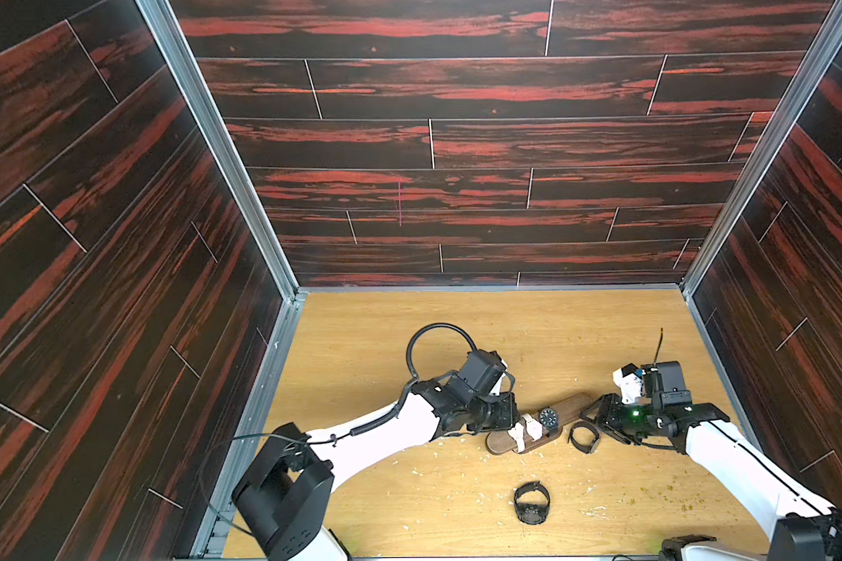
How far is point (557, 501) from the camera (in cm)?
84.7
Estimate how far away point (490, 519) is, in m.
0.830
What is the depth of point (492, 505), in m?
0.845
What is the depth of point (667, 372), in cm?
68.3
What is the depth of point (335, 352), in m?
1.094
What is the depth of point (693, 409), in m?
0.631
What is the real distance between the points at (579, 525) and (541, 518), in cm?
8.5
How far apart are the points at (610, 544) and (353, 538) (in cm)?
50.0
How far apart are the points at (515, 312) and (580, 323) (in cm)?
18.0
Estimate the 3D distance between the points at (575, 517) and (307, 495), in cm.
59.2
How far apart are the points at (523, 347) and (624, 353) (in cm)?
26.3
